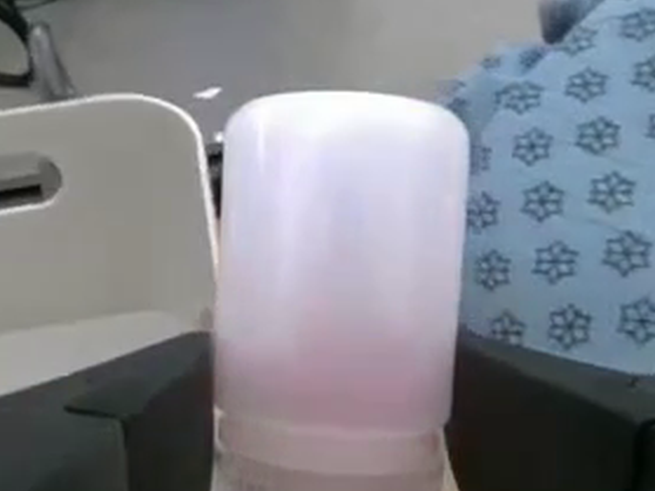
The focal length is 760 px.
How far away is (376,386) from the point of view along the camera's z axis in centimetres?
9.0

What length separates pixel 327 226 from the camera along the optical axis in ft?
0.301

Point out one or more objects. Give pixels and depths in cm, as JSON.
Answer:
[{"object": "white roll", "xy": [339, 318], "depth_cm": 9.1}]

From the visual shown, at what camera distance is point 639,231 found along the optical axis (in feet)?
0.577

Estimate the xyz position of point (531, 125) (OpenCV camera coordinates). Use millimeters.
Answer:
(53, -31, 203)

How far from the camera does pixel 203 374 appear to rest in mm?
89

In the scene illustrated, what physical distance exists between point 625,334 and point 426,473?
9.4cm

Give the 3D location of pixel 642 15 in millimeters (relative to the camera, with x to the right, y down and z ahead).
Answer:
(82, -61, 207)

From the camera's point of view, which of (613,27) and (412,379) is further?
(613,27)

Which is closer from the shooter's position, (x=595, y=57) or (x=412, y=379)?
(x=412, y=379)

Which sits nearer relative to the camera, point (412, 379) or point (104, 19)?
point (412, 379)

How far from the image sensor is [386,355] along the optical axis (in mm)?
92

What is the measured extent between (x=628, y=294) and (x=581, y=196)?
27 mm

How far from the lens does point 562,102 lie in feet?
0.665

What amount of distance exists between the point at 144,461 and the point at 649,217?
0.469 ft

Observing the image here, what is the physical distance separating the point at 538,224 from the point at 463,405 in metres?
0.103

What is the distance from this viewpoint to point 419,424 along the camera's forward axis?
0.092 meters

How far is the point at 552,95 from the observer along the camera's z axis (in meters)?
0.205
